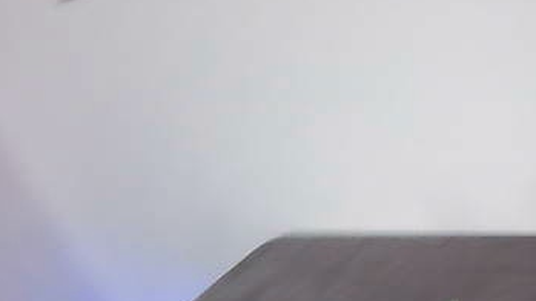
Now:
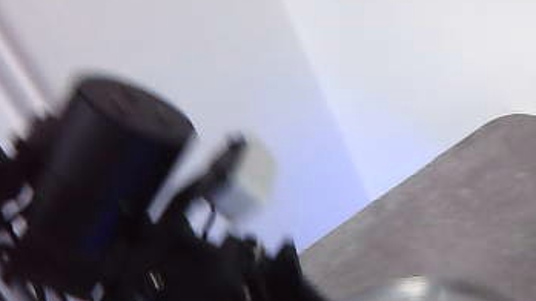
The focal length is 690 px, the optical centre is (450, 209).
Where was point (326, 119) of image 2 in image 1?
[80, 274]
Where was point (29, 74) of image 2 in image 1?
out of view
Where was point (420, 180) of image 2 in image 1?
out of view
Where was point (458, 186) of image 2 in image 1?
out of view
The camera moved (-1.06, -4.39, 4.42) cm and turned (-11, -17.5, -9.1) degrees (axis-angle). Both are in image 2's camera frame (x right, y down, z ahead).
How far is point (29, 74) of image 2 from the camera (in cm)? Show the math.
Same point in image 1: out of view, so can't triangulate
Estimated depth ~ 126.7 cm
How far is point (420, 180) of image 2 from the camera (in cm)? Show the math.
Same point in image 1: out of view, so can't triangulate
Estimated depth ~ 104.8 cm
